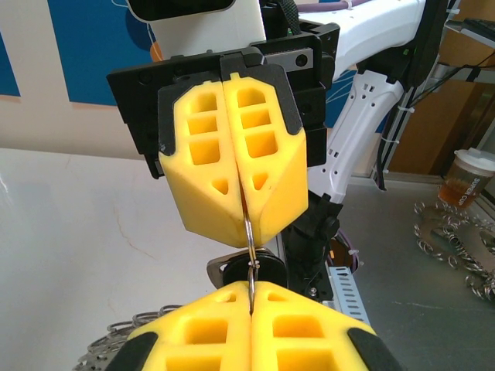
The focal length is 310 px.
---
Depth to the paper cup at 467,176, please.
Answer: around 70.6 cm
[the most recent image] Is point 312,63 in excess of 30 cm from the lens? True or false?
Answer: false
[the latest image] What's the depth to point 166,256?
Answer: around 52.8 cm
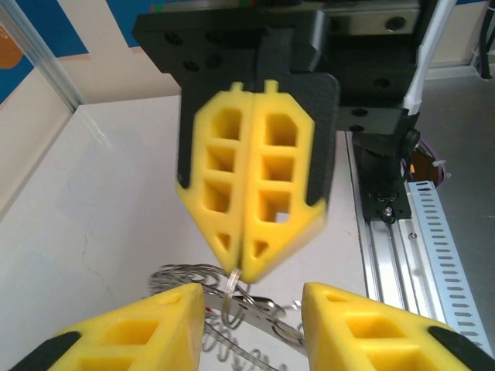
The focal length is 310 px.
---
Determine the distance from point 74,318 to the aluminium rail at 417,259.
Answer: around 52.2 cm
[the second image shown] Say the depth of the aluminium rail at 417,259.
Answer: around 43.0 cm
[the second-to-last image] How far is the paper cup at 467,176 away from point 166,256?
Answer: around 69.3 cm
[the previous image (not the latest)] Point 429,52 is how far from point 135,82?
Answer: around 40.0 cm
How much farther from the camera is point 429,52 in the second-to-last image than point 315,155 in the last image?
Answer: 29.6 cm
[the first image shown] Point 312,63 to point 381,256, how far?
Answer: around 53.0 cm
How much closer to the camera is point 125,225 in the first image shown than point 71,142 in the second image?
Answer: 17.3 cm
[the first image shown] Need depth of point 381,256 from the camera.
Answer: around 58.6 cm
